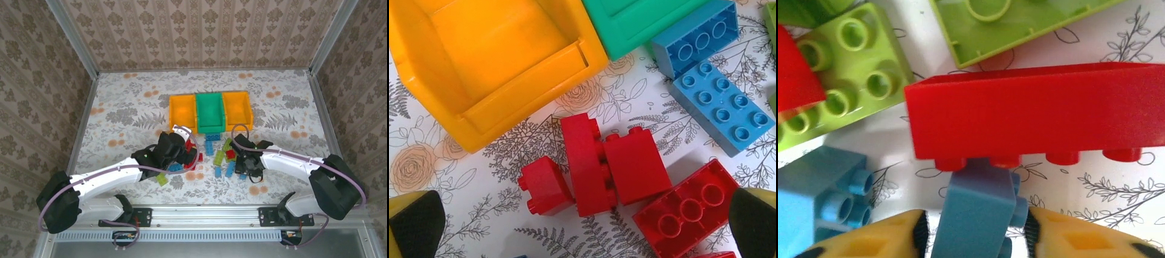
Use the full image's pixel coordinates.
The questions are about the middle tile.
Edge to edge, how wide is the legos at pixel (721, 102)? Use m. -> 0.035 m.
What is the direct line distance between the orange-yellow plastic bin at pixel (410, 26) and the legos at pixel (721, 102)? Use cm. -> 23.3 cm.
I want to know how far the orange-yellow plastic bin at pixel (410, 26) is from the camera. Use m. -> 0.222 m.
